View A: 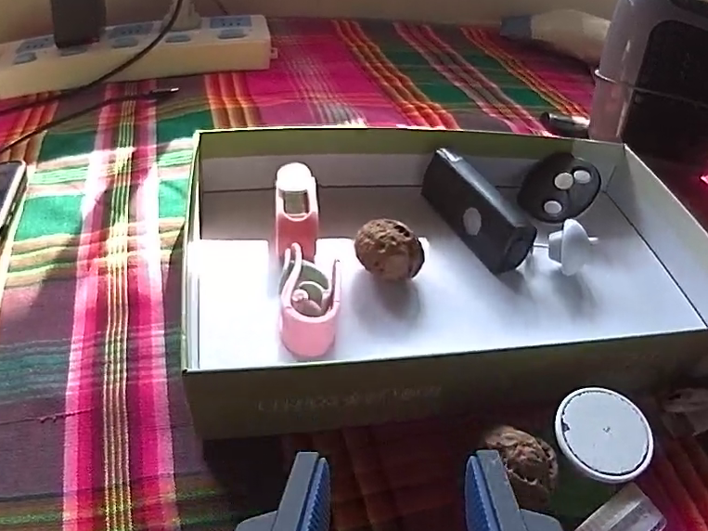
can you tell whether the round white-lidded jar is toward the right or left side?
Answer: right
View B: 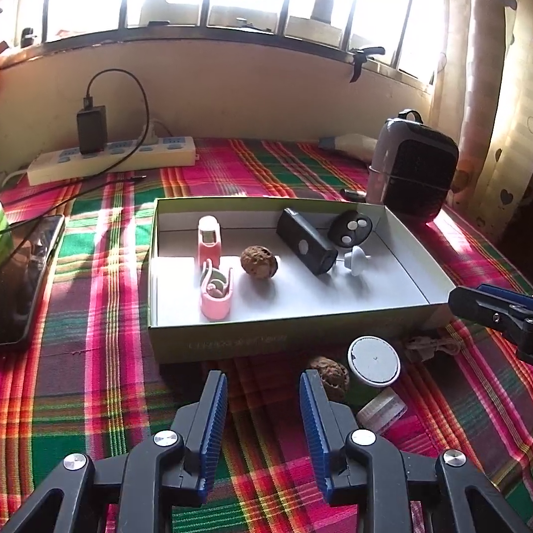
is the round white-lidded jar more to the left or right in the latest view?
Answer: right
